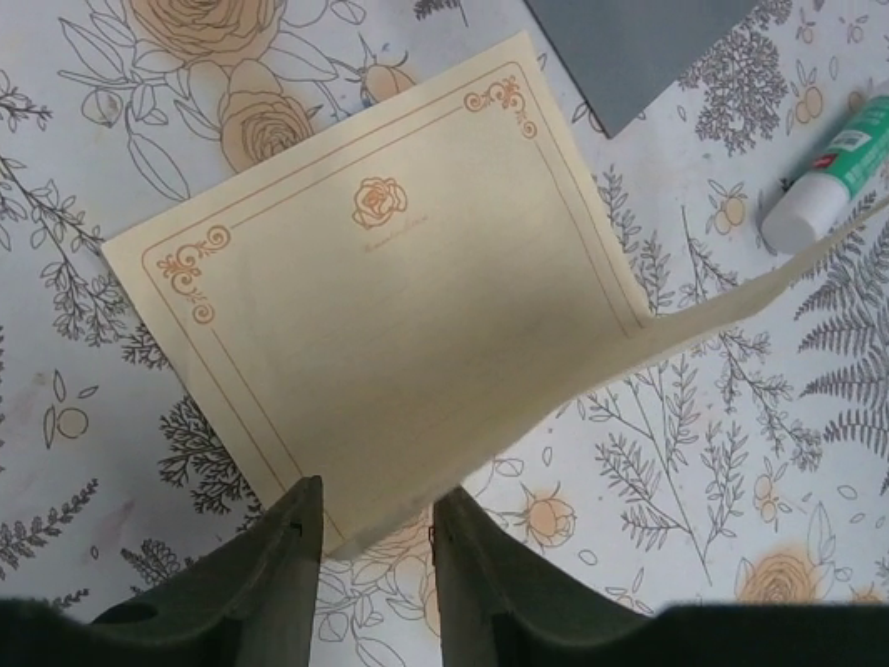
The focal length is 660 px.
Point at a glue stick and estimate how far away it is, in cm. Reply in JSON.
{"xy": [803, 217], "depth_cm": 22.7}
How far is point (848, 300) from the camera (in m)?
0.263
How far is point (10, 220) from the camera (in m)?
0.155
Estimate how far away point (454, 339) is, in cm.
19.9
